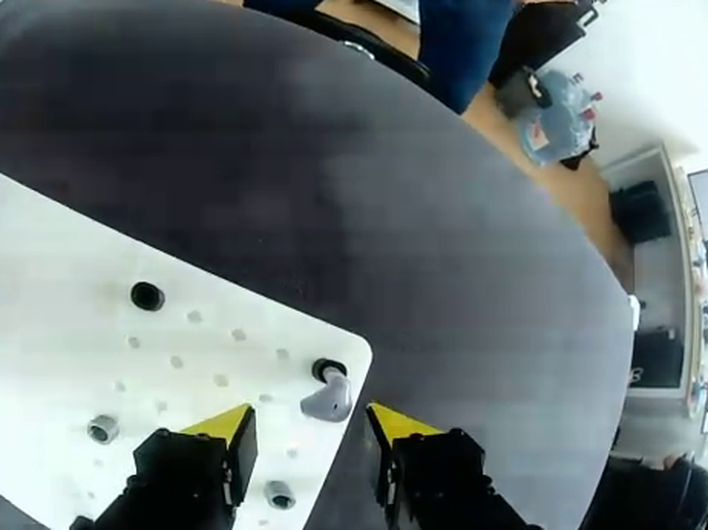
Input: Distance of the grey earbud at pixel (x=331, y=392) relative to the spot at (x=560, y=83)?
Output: 1991 mm
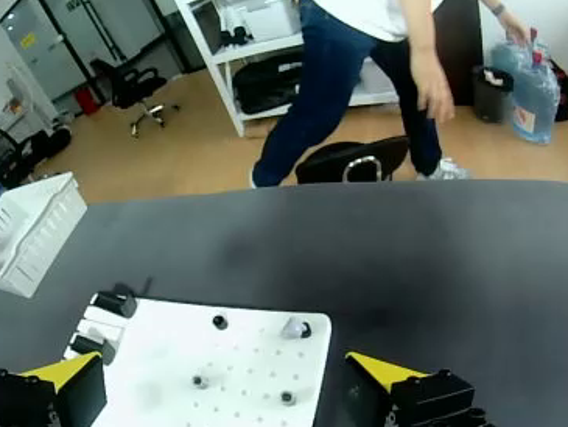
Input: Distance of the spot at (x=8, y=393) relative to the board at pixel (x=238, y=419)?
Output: 215 mm
